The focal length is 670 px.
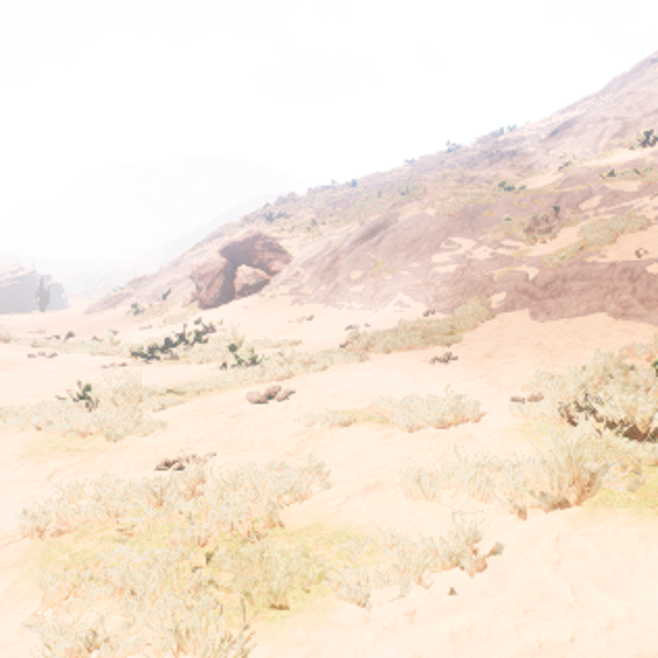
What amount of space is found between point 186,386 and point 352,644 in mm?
7022

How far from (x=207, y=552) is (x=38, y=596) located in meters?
0.81

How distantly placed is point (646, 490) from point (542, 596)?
1.59 metres

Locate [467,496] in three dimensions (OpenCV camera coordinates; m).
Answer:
(0.88, 1.05, 4.22)

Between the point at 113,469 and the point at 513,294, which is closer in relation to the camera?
the point at 113,469

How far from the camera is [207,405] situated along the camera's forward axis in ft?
27.2

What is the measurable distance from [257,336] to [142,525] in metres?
13.1

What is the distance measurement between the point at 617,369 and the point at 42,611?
6.68 meters

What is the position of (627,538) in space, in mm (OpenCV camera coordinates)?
(1554, 1079, 3438)

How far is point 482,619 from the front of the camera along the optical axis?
2.75 m

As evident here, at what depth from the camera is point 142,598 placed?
3147 millimetres

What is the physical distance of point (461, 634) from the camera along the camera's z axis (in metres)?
2.68

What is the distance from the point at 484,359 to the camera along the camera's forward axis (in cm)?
1032

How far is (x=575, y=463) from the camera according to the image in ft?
13.4

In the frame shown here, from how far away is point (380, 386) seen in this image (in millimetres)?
8719

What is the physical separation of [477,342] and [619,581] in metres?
9.00

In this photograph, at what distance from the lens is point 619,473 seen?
4.23m

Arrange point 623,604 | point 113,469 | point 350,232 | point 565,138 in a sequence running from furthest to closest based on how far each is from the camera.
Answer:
point 565,138
point 350,232
point 113,469
point 623,604

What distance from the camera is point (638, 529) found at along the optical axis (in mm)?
3493

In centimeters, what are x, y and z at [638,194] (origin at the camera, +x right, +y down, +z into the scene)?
(817, -355, 1706)

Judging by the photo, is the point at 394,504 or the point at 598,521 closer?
the point at 598,521

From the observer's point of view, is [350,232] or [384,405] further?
[350,232]

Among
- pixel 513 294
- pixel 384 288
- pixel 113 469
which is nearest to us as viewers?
pixel 113 469
